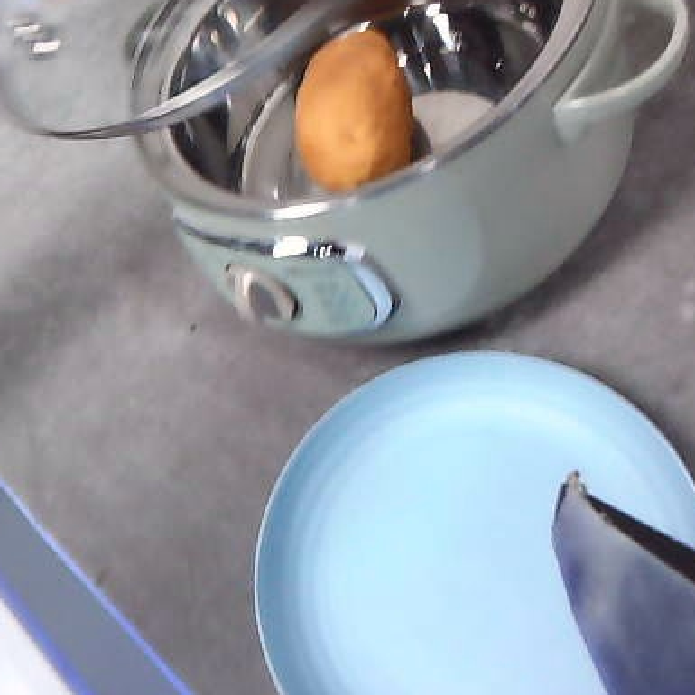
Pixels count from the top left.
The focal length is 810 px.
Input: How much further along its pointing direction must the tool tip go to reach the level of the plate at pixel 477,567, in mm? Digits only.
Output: 196
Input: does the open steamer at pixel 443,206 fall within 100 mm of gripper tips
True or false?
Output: False
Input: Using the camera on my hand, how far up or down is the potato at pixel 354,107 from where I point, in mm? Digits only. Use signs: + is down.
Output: -38
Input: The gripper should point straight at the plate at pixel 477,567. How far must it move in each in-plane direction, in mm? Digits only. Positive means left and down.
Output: [-94, 157]
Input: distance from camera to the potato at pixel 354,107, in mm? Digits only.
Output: 404
